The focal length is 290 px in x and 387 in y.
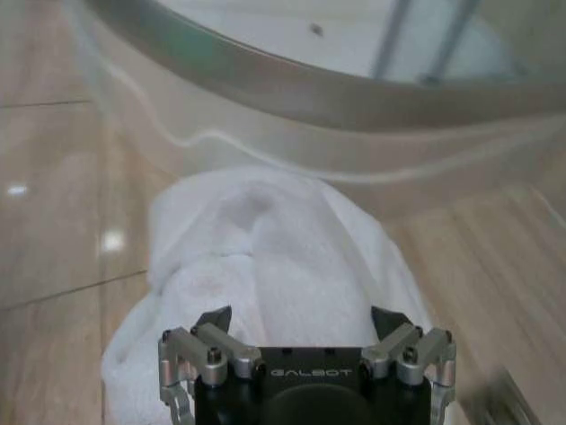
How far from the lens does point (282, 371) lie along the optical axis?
13.0 centimetres

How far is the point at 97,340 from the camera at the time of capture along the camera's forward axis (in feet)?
1.25

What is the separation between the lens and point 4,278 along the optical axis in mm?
404

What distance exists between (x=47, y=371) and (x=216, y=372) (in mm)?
361

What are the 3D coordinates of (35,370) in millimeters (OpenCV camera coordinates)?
(-299, 144, 354)

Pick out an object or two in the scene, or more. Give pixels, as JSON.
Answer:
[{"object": "towel", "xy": [266, 259]}]

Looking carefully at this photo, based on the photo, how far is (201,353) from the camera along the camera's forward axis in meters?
0.13

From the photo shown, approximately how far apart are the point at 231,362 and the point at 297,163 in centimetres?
34.0

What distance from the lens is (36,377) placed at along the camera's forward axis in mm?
351

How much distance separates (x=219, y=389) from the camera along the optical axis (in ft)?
0.40

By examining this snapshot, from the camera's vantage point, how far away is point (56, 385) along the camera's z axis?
0.35 metres

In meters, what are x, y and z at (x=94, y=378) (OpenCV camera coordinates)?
(-0.231, 0.153, 0.358)

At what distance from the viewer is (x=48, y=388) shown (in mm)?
347
